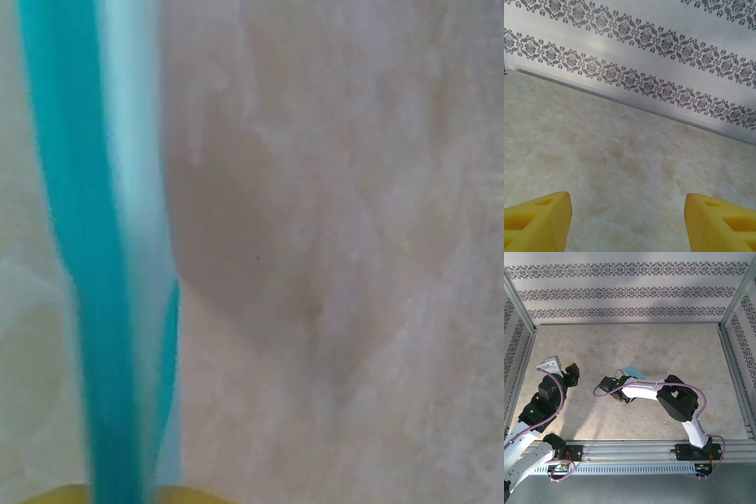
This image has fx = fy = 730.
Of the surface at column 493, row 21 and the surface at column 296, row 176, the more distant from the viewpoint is the surface at column 493, row 21.
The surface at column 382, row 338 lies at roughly 292 mm from the camera.
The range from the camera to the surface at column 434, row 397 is 358 mm.
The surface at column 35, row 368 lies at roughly 136 mm from the camera.
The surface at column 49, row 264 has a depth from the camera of 136 mm.
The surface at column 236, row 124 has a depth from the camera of 189 mm.
